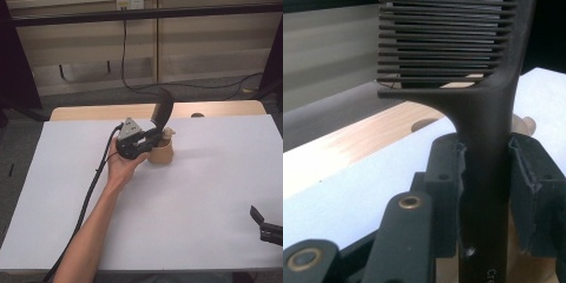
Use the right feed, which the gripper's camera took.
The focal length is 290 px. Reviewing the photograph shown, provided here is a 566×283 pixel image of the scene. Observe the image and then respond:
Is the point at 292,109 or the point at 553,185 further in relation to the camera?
the point at 292,109

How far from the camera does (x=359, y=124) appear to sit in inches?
14.72

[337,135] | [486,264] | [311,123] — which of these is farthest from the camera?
[311,123]

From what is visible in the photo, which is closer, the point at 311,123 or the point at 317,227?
the point at 317,227

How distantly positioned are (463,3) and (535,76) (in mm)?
401

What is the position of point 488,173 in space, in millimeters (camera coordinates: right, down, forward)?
(19, 10, 84)

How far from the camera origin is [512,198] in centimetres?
8.3

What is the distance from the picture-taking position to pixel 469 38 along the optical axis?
0.260 feet

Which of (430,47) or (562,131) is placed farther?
(562,131)

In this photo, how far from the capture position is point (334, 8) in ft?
4.266

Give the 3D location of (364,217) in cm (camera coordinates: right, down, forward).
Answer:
(-4.2, 5.4, 21.0)

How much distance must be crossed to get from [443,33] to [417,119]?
0.296m

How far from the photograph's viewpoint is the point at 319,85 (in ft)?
4.573

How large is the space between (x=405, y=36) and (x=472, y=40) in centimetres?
1.9

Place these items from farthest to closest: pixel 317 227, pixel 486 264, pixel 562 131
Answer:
1. pixel 562 131
2. pixel 317 227
3. pixel 486 264

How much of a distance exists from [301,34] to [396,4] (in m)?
1.340

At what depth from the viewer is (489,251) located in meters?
0.089

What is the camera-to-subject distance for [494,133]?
8.2cm

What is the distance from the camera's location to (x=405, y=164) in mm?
259

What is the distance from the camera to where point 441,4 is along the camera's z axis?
0.258 feet

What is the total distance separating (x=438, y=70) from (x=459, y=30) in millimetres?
12

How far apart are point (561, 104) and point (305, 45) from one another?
1.213 m

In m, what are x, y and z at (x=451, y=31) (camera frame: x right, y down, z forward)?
(0.008, -0.031, 0.080)
